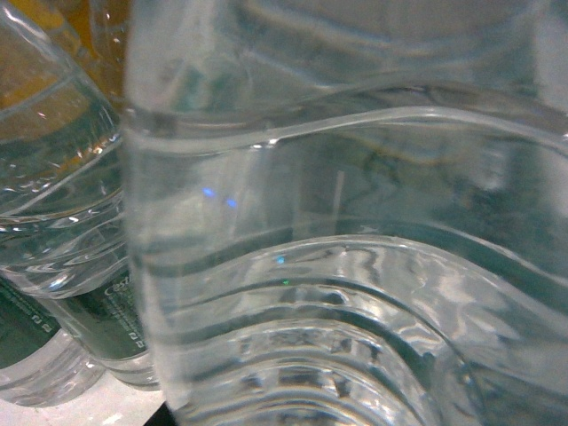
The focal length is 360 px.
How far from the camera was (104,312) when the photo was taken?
0.455 ft

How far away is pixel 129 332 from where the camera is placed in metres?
0.154

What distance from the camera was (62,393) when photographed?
0.202 meters

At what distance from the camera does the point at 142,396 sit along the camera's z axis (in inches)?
8.32

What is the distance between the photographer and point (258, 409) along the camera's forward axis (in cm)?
8.7

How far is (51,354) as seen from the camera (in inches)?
6.96

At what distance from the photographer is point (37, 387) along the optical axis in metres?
0.189

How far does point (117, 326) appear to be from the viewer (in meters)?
0.148
